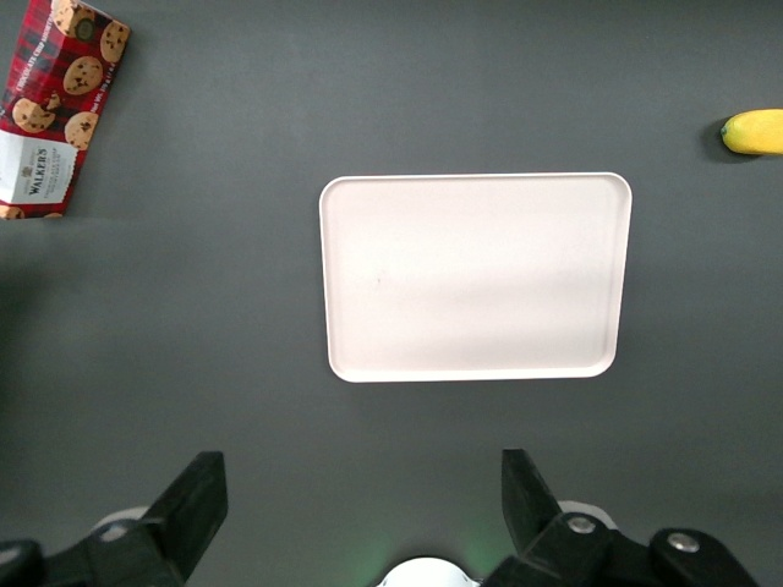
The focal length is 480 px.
Question: how far forward must the claw go to be level with the tray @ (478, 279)
(in centimetres)
Answer: Around 42.7cm forward.

Question: aligned with the tray within 4.8cm? True or false?
Answer: False

